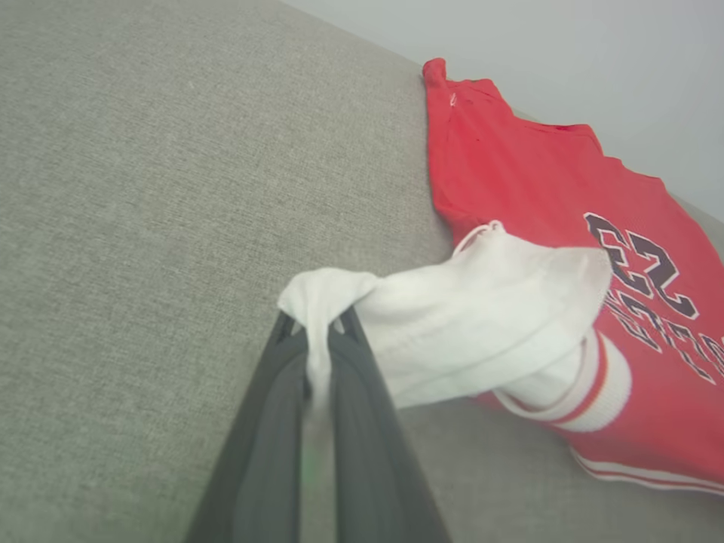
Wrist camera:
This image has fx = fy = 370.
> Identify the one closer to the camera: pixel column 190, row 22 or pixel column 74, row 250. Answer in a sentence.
Comparing how far pixel column 190, row 22 and pixel column 74, row 250 are from the camera, the nearer is pixel column 74, row 250.
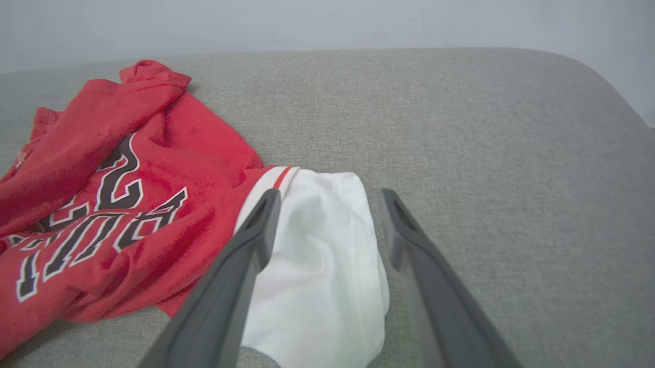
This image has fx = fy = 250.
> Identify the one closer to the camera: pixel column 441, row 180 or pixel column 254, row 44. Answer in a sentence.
Comparing how far pixel column 441, row 180 and pixel column 254, row 44 are from the camera, the nearer is pixel column 441, row 180.
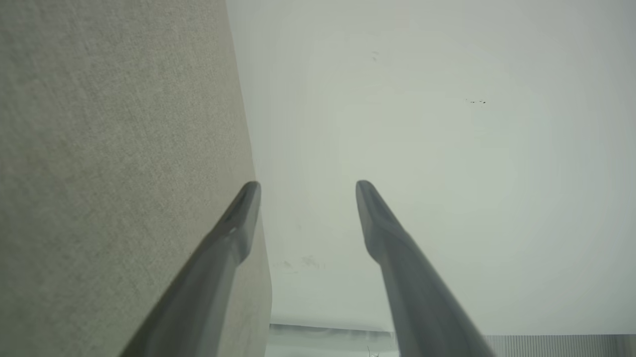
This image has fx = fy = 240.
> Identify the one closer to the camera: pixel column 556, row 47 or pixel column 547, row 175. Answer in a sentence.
Comparing how far pixel column 556, row 47 and pixel column 547, row 175 are from the camera, the nearer is pixel column 556, row 47.
